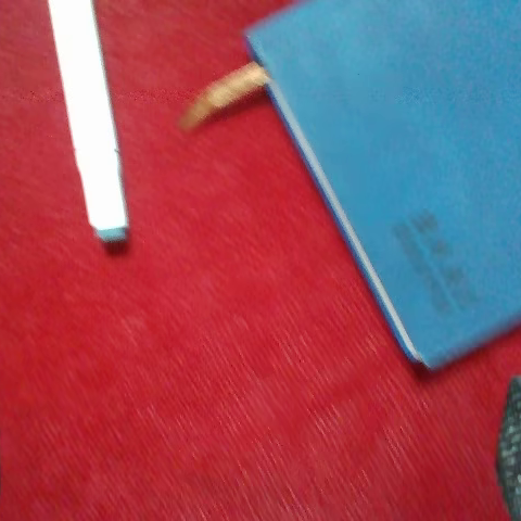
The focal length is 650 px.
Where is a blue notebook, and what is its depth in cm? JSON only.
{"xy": [424, 142], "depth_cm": 26.7}
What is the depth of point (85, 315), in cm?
28.2
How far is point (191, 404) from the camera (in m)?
0.282
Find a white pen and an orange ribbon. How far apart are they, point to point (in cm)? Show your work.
White pen: at (90, 121), depth: about 27.7 cm
Orange ribbon: at (224, 91), depth: about 28.1 cm
Offset across the image: about 5.8 cm
Depth offset = 28.1 - 27.7 = 0.4 cm
Straight-line distance = sqrt(offset across the image^2 + depth offset^2) = sqrt(5.8^2 + 0.4^2) = 5.8 cm
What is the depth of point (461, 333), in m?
0.265
